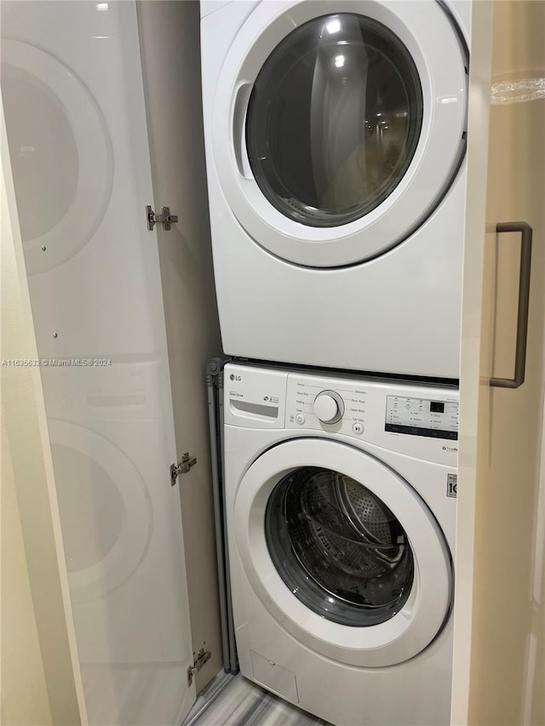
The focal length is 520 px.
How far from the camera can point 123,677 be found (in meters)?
1.10

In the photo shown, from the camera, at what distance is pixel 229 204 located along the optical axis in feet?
3.67

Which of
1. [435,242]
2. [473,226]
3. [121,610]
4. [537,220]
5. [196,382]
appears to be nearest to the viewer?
[473,226]

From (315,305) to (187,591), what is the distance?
81 centimetres

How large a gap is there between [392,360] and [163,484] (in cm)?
59

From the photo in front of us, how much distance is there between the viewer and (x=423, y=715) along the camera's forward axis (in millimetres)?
1104

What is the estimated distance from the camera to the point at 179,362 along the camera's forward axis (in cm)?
124

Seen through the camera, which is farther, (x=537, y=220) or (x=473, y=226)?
(x=537, y=220)

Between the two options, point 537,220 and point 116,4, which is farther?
point 116,4

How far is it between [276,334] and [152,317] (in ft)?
0.89

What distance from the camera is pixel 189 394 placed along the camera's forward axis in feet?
4.22

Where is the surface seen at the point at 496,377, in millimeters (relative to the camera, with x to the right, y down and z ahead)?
(273, 18, 638)

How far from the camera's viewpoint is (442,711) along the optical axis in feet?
3.53

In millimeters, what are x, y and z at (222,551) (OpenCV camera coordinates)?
(-135, 514, 1423)

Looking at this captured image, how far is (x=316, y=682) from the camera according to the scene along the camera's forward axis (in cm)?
126

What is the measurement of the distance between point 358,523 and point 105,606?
574 mm

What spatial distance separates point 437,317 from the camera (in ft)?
3.09

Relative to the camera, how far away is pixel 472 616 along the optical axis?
641 millimetres

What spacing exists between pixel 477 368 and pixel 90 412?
712 millimetres

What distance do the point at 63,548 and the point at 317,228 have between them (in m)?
0.76

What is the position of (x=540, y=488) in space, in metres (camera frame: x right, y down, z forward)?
(0.43, 0.20, 0.84)

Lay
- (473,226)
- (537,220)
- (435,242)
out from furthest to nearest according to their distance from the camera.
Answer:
(435,242), (537,220), (473,226)

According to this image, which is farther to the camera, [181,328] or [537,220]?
[181,328]
